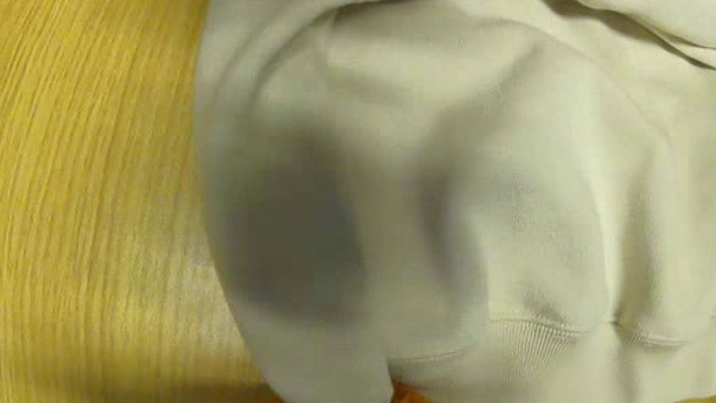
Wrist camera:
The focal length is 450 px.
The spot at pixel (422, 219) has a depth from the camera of 0.144 m.
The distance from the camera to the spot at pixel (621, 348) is 0.162 m.
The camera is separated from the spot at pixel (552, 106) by 0.146 m.
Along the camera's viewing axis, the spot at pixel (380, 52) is 0.148 m out.
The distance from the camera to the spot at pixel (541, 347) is 0.151 m.
